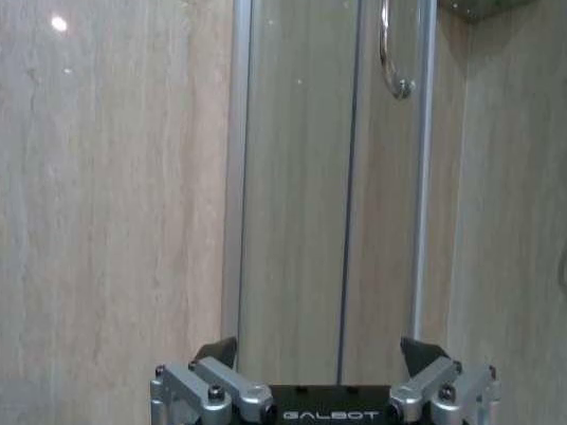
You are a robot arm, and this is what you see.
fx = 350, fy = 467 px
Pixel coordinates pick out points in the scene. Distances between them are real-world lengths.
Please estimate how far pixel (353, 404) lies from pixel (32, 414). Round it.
0.76 metres
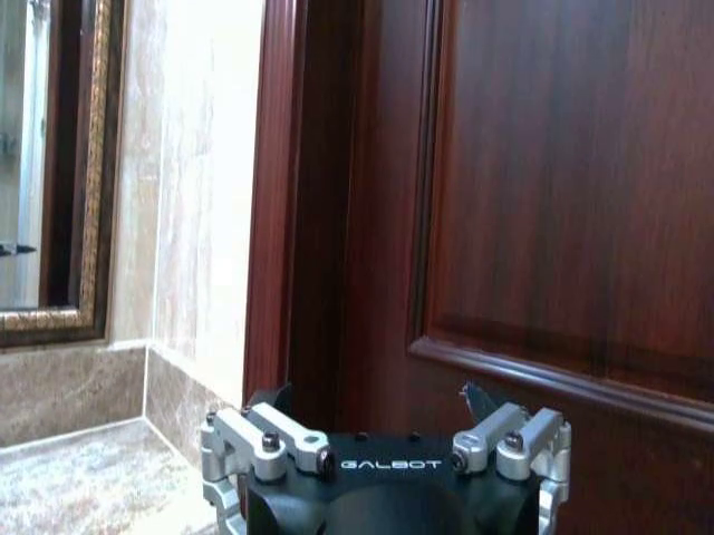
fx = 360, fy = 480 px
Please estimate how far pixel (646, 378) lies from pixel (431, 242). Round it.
0.24 metres
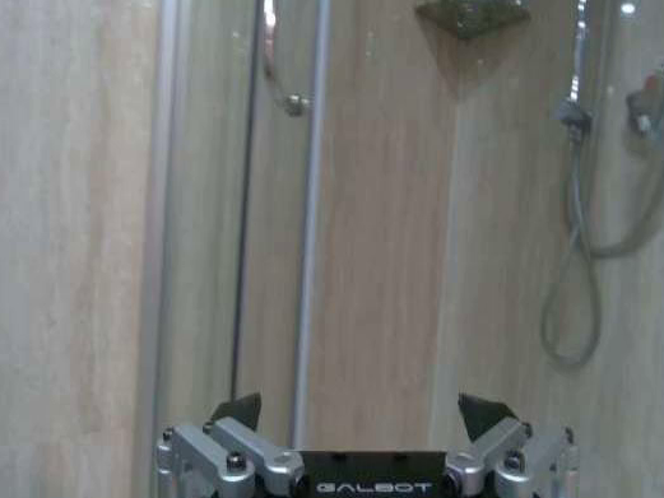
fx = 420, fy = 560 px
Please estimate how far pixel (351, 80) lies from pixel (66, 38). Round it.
0.62 metres
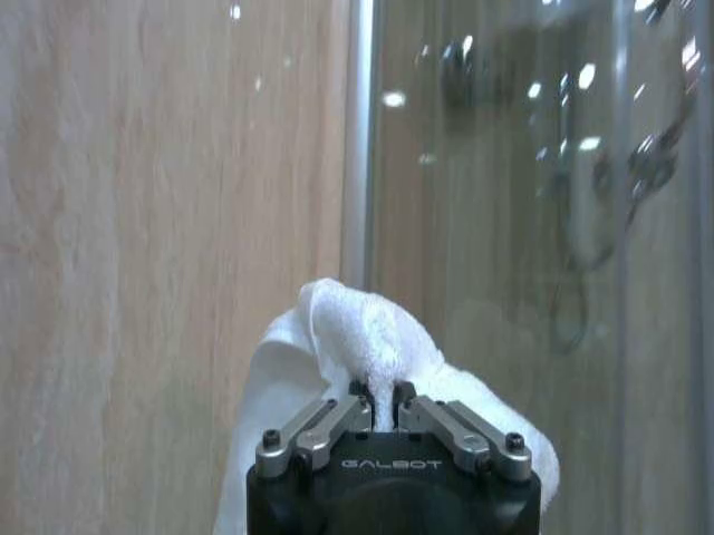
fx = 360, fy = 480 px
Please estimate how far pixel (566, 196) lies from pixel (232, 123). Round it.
0.45 metres
